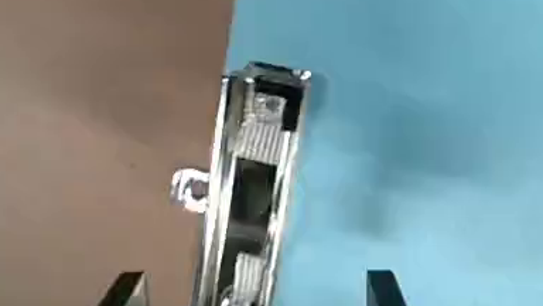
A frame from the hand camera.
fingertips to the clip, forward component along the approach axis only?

About 2.1 centimetres, forward only.

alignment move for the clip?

Jog 0.5 centimetres left and 1.8 centimetres up.

